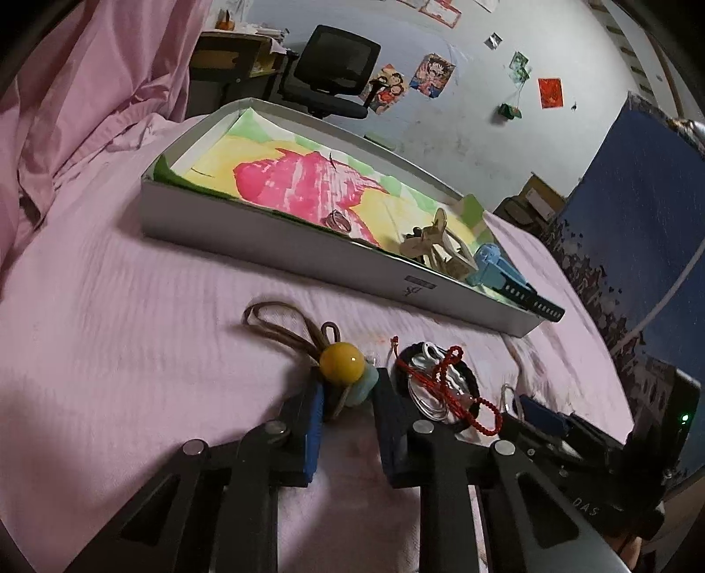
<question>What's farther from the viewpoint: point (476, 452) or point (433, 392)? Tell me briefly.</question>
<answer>Measured from the camera, the farther of point (476, 452) and point (433, 392) is point (433, 392).</answer>
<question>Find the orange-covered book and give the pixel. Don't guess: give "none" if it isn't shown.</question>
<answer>none</answer>
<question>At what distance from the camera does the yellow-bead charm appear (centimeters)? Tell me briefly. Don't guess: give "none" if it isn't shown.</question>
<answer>The camera sees the yellow-bead charm at a depth of 10.0 centimetres.</answer>
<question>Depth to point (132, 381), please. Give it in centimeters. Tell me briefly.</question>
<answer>The distance from the camera to point (132, 381) is 7.1 centimetres.</answer>
